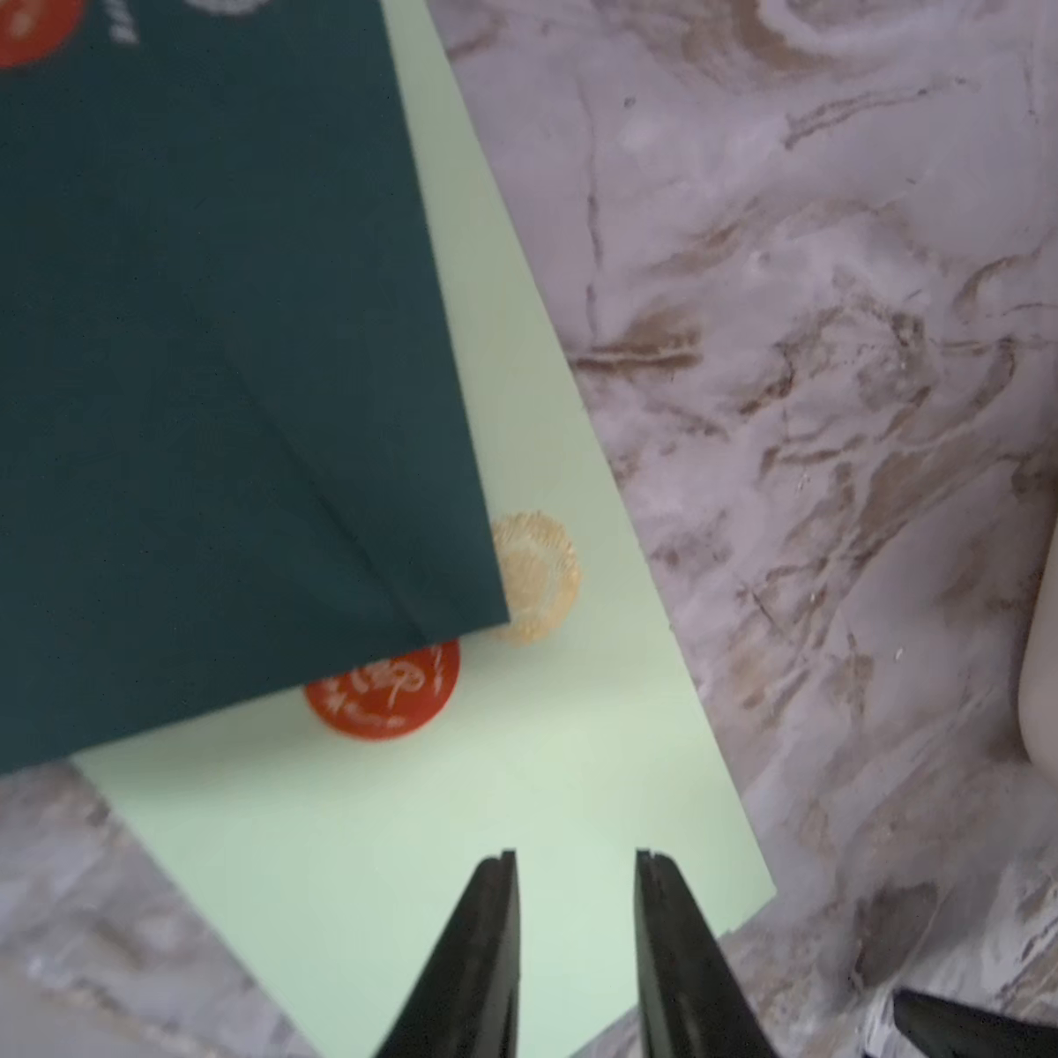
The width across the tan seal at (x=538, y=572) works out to 1.7 cm.
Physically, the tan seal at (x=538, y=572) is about 2.6 cm in length.
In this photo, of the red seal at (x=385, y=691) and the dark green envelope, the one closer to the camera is the dark green envelope.
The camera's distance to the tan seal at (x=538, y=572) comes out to 12.7 cm.
